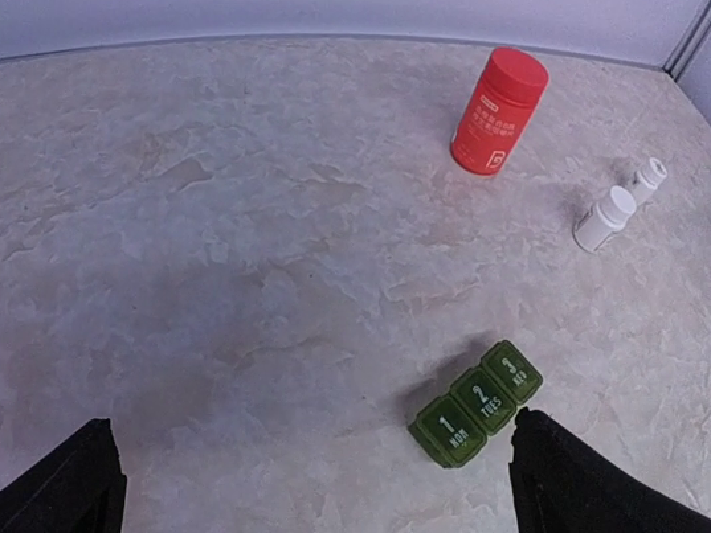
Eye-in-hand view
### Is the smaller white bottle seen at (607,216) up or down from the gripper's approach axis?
down

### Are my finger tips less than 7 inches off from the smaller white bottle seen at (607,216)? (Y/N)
N

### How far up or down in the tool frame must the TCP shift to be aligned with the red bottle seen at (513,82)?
1.5 inches up

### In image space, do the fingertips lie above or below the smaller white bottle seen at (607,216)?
below

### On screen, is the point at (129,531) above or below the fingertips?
below

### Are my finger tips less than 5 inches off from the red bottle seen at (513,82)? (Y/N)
N

